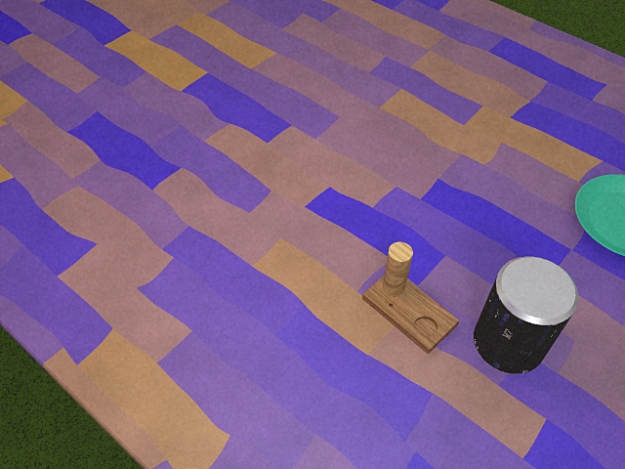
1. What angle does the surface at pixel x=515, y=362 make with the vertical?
Approx. 0°.
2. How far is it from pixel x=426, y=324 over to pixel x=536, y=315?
Approx. 138 mm.
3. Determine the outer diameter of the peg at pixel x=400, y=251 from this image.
Approx. 25 mm.
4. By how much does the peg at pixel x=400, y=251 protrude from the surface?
Approx. 67 mm.
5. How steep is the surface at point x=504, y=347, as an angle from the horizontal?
Approx. 90°.
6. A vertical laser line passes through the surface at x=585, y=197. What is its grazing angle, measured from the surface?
Approx. 60°.
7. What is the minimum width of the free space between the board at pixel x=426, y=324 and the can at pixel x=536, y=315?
Approx. 18 mm.
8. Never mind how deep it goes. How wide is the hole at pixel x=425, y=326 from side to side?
Approx. 25 mm.
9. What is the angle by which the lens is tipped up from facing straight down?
Approx. 37°.
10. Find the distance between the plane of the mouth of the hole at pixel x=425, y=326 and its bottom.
Approx. 5 mm.
